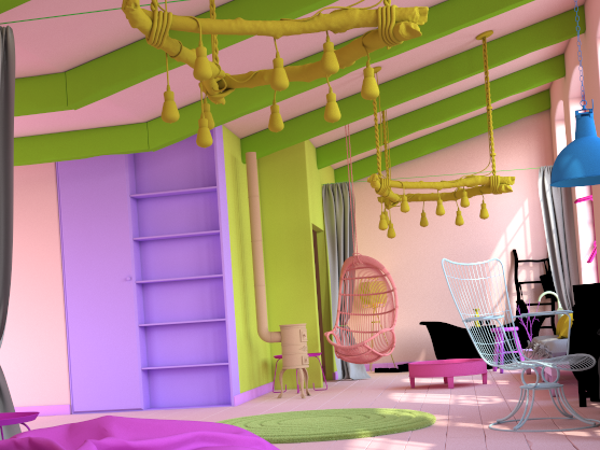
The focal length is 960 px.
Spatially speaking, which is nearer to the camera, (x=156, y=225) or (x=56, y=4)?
(x=56, y=4)

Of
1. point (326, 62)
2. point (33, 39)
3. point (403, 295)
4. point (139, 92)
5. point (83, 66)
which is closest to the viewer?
point (326, 62)

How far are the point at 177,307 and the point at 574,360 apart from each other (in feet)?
14.1

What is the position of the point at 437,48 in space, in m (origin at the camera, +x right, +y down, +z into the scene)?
(1.48, -1.89, 10.66)

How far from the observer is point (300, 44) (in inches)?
351

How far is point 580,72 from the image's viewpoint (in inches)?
483

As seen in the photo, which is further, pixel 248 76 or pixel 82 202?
pixel 82 202

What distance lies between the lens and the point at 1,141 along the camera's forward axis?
5.84m

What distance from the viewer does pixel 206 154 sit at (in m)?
10.5

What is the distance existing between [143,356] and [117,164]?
2.12 metres

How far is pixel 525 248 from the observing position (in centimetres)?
1496

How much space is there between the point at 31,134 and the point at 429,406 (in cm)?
478

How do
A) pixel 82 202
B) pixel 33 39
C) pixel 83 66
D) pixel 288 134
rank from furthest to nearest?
pixel 288 134, pixel 82 202, pixel 83 66, pixel 33 39

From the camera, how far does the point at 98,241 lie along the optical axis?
10.3 metres

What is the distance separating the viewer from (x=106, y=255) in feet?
33.8

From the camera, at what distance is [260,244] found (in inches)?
427

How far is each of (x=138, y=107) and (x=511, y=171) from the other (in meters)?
7.73

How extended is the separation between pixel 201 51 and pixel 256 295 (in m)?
5.97

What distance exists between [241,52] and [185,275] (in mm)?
2861

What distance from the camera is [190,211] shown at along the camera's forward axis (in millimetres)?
10461

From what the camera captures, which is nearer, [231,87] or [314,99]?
[231,87]

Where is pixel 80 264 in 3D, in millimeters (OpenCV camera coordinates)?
(-2407, 427, 10348)

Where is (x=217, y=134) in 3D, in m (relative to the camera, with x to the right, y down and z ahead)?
(-0.89, -0.97, 10.31)
